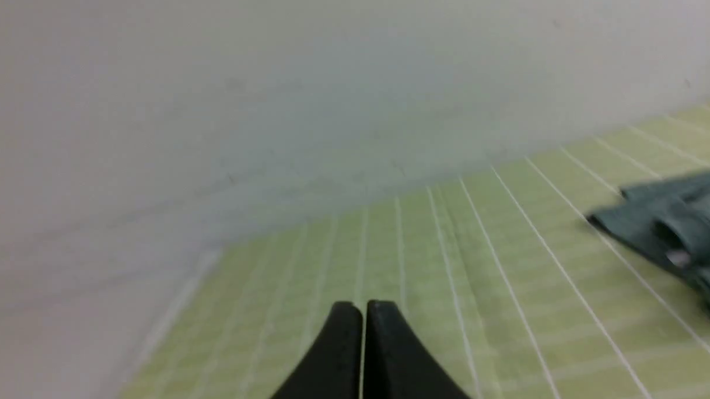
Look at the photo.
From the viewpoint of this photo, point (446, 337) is 43 centimeters away.
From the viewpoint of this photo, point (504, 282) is 48 centimeters away.
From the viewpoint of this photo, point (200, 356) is 53 centimeters away.
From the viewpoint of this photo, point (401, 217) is 71 centimeters away.
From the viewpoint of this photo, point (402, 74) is 71 centimeters away.
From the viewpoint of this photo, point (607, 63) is 71 centimeters away.
